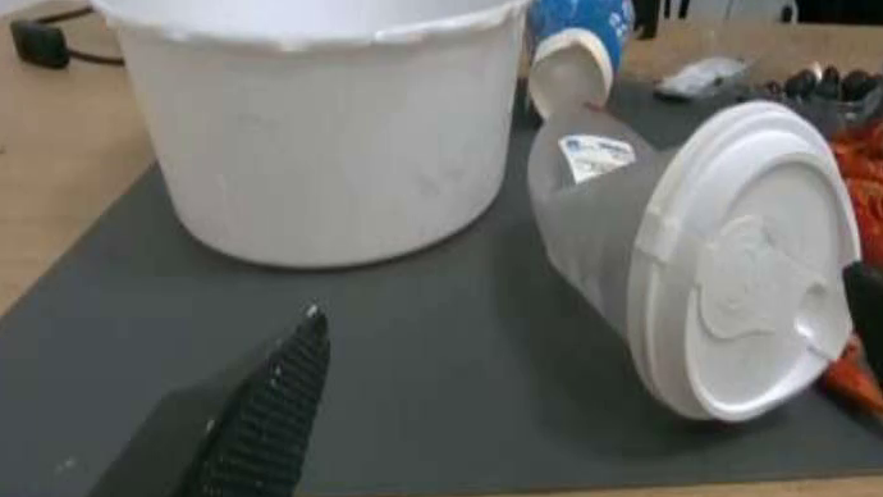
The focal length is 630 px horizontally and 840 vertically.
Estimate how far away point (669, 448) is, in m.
0.22
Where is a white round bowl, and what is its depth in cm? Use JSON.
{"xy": [323, 87], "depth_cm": 25.6}
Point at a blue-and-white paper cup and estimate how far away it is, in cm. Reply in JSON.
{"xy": [579, 23], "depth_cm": 44.8}
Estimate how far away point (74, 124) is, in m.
0.44
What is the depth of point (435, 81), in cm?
27.8
